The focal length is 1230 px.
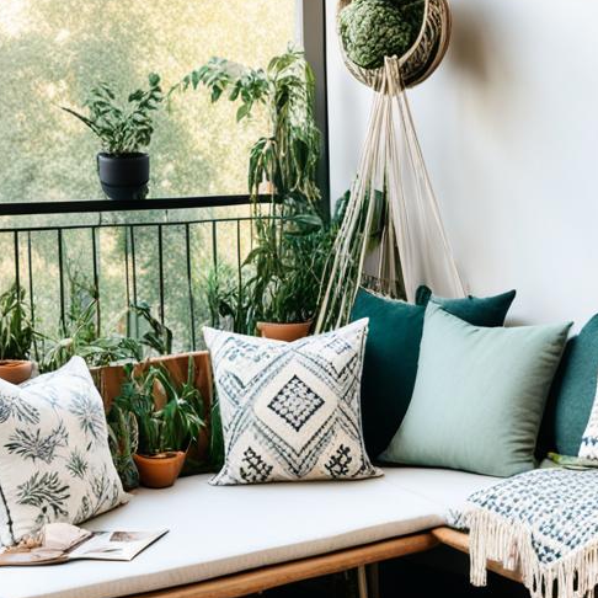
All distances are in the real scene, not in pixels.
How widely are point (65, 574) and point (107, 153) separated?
160 centimetres

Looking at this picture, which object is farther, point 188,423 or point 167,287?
point 167,287

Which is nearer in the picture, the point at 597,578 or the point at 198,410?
the point at 597,578

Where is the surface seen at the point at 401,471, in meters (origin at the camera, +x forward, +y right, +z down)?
(3.48, 0.29, 0.49)

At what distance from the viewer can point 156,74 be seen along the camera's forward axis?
3.98 metres

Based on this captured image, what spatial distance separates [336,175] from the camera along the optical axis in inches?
175

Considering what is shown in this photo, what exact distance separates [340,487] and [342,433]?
6.0 inches

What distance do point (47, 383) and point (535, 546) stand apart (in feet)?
4.19

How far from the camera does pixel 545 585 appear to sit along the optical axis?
2756 mm

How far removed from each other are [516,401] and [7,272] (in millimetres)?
1688

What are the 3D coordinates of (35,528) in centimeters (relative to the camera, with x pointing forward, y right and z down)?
(293, -61, 54)

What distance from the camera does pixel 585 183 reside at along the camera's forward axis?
351 centimetres

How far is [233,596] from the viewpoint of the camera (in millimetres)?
2805

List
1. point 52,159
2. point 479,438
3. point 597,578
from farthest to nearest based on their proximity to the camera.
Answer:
point 52,159
point 479,438
point 597,578

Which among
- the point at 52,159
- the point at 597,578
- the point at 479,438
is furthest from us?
the point at 52,159

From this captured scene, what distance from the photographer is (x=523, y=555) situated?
2804 millimetres

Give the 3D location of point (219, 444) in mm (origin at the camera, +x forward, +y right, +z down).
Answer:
(3597, -228, 424)

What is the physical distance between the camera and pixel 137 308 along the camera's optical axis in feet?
12.6

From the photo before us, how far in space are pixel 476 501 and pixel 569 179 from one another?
1.09m

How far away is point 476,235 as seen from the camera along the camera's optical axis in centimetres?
391

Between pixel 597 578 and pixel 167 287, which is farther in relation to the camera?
pixel 167 287

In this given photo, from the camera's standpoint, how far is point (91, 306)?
154 inches

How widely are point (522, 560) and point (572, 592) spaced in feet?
0.51
